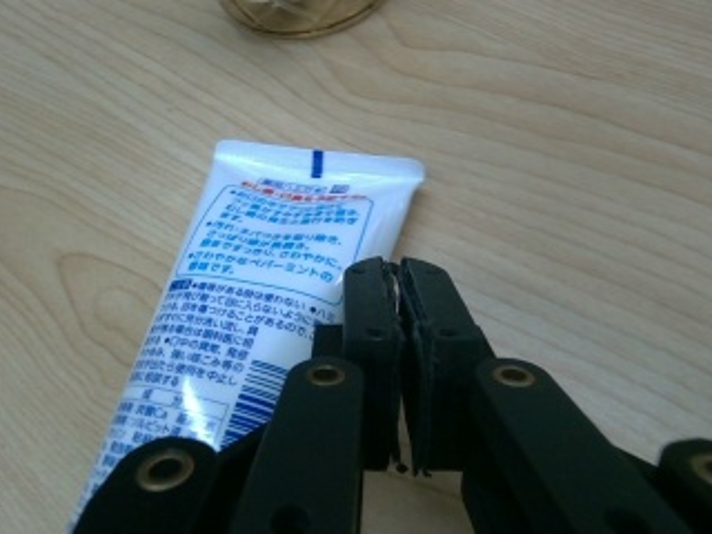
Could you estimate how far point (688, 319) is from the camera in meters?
0.11

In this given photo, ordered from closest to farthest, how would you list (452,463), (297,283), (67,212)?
(452,463) → (297,283) → (67,212)

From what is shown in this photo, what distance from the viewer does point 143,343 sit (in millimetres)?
120

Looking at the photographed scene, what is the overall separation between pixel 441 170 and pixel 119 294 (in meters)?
0.10

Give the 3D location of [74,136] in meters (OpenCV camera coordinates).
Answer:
(-0.096, -0.044, 0.163)

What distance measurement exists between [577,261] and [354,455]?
0.09 meters

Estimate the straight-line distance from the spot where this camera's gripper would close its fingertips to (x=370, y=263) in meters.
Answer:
0.02

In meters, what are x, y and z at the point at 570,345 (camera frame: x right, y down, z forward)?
(0.050, 0.018, 0.113)

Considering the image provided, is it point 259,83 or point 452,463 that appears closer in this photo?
point 452,463

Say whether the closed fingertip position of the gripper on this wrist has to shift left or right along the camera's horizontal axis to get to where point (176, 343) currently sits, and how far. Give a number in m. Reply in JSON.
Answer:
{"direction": "left", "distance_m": 0.050}

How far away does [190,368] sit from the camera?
110 millimetres

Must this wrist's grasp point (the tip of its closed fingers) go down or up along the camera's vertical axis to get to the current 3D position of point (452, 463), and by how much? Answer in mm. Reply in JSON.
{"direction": "down", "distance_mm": 25}

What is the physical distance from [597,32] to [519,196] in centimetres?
6.3

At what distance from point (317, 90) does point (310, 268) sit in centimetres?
7.9

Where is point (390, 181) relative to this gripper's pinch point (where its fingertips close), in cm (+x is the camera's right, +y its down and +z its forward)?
(0.1, -2.7, 0.6)

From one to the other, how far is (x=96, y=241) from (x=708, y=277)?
0.17m

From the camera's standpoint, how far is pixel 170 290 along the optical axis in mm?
123

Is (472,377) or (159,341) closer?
(472,377)

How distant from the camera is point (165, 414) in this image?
0.09 meters

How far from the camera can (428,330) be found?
3.03 inches

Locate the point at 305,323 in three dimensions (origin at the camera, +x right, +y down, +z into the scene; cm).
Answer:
(-1.0, 1.1, 9.5)

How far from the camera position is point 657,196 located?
0.407 ft

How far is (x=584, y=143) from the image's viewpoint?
0.13 meters

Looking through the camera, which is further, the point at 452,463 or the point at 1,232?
the point at 1,232

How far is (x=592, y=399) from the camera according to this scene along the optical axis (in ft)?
0.35

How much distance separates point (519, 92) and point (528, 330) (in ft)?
0.24

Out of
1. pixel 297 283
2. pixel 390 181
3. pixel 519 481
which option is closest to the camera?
pixel 519 481
